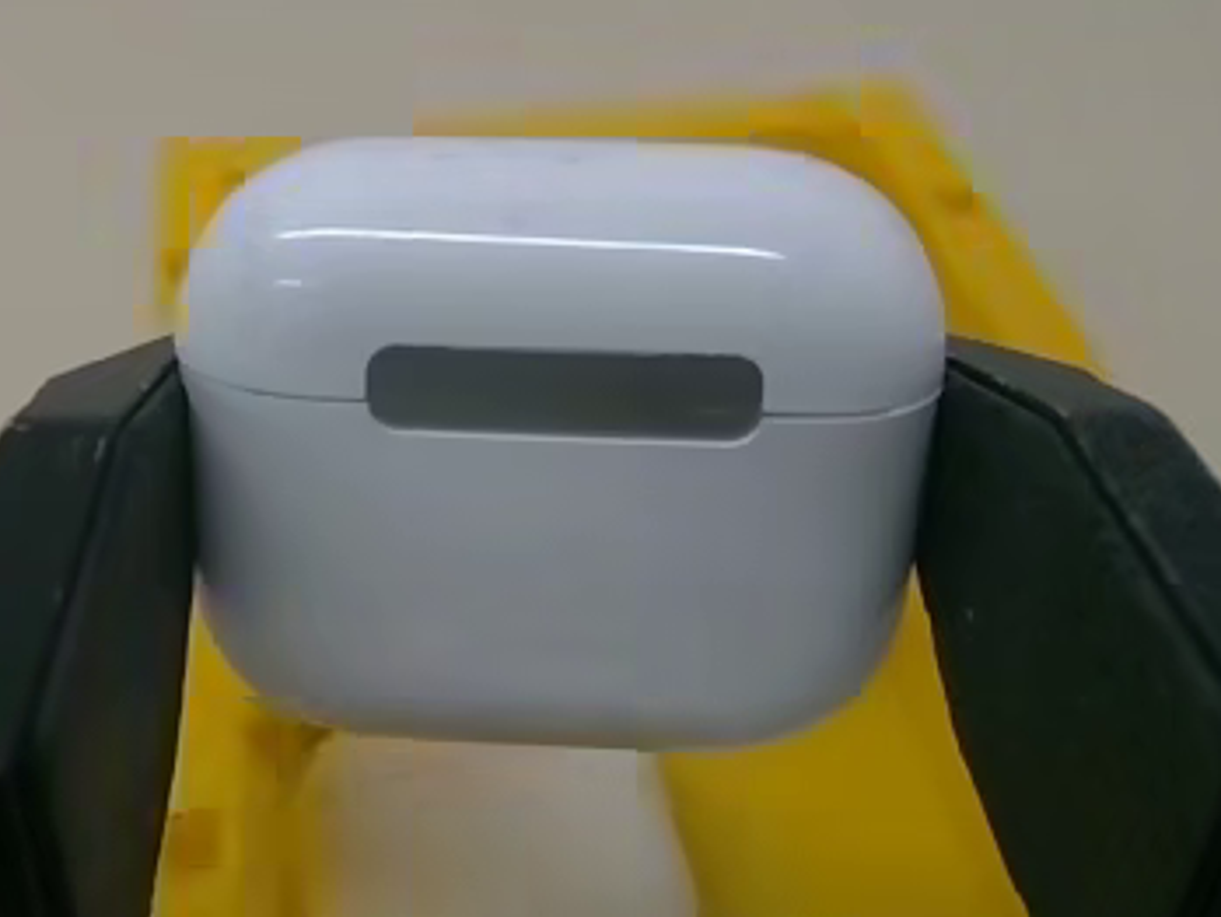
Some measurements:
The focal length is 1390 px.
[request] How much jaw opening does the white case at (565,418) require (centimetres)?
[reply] 4.5 centimetres
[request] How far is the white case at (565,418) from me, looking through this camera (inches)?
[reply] 3.3 inches
